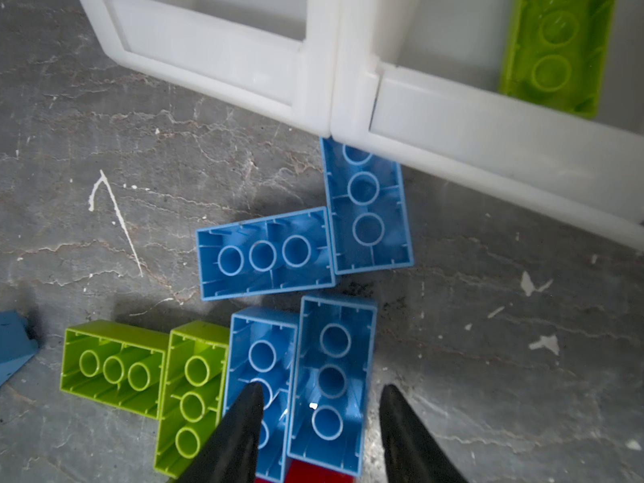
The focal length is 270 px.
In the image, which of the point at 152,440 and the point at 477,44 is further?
the point at 152,440

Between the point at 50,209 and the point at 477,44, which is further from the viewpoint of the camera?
the point at 50,209

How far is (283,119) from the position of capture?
11.4cm

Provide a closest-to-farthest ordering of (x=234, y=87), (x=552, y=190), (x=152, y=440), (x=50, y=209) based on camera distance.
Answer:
(x=552, y=190) → (x=234, y=87) → (x=152, y=440) → (x=50, y=209)

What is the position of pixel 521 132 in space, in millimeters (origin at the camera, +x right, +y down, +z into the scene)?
(60, -30, 81)

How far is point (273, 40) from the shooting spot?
9.7cm

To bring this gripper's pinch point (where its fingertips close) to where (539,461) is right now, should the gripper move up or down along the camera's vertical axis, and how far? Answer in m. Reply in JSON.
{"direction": "down", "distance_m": 0.037}

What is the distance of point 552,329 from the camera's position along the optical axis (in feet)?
0.378

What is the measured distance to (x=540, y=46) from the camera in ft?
0.343

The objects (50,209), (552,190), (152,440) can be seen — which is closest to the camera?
(552,190)

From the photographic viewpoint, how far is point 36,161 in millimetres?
183

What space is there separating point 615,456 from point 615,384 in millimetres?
27

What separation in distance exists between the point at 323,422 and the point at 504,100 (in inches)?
5.06

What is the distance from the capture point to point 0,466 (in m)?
0.183

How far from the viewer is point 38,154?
0.182 m

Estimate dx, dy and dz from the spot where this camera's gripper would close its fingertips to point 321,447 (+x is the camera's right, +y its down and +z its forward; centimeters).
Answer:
(0.1, 3.2, 2.1)

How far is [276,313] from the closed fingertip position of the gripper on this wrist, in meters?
0.044

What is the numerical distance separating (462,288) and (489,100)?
7.4 cm

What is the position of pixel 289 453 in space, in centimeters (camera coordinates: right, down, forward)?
(-1.4, 8.3, 11.2)

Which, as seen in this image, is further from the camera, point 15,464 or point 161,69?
point 15,464

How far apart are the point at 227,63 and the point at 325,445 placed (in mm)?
154

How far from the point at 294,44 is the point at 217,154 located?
0.258 ft

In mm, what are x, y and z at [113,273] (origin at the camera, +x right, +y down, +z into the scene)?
(-129, 18, 166)

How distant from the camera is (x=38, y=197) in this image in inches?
7.14

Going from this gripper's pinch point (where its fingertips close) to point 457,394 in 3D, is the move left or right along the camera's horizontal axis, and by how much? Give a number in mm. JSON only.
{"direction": "right", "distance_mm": 63}

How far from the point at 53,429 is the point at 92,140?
0.581ft

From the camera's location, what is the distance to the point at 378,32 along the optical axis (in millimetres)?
83
